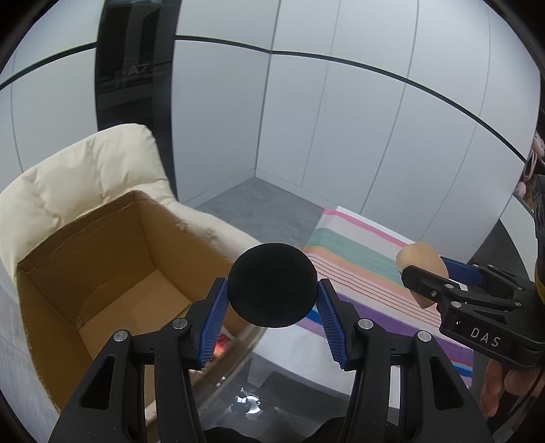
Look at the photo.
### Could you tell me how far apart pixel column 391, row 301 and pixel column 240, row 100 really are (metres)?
~1.319 m

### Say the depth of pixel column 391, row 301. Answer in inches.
It's about 16.4 in away.

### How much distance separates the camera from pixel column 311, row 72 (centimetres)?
102.4 cm or so.

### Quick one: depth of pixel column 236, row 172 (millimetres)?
Around 1502 mm.

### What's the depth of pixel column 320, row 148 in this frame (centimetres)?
Roughly 128.6 cm.

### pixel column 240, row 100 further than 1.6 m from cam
no

